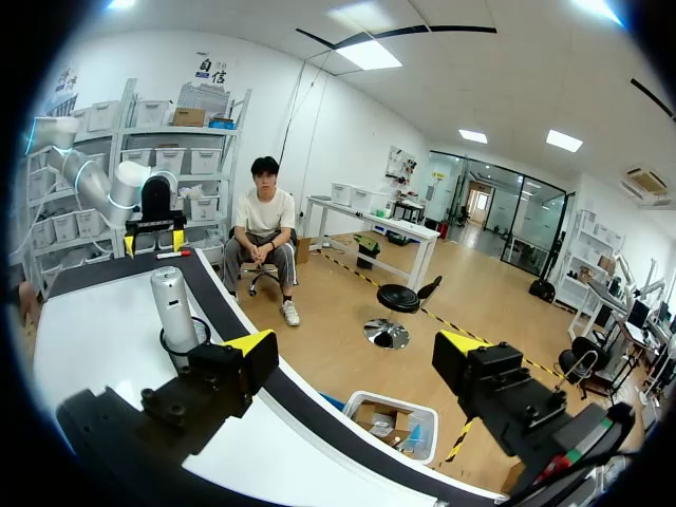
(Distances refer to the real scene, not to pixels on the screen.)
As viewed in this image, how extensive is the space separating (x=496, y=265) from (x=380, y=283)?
11.426 feet

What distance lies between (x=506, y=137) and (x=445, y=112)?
149.9cm

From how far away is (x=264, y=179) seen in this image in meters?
1.35

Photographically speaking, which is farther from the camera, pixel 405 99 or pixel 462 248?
pixel 462 248

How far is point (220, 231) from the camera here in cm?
201.5

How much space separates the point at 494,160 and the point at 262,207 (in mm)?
6042

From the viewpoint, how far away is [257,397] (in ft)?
0.92

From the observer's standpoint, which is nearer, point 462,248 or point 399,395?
point 399,395

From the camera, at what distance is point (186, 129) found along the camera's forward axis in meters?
1.23

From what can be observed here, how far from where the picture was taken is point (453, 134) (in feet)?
14.65

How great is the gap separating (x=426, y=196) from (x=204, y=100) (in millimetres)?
5839

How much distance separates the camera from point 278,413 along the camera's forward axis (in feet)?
0.86

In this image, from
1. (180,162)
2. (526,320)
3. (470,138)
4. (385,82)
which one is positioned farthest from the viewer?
(470,138)

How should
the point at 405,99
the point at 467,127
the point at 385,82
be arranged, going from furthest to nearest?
the point at 467,127, the point at 405,99, the point at 385,82

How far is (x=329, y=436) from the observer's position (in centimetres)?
24.5

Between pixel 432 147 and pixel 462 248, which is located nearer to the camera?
pixel 462 248

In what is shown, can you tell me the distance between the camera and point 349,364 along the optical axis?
4.431ft

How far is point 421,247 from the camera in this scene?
1.97 m

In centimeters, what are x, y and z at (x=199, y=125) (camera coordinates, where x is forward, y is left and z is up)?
(136.8, 133.3, 113.4)

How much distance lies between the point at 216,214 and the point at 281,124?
5.026 feet

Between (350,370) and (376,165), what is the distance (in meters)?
3.89

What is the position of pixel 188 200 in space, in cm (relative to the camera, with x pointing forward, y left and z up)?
(159.6, 148.4, 49.5)

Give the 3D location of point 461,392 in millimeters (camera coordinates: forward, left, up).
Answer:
(71, -45, -57)
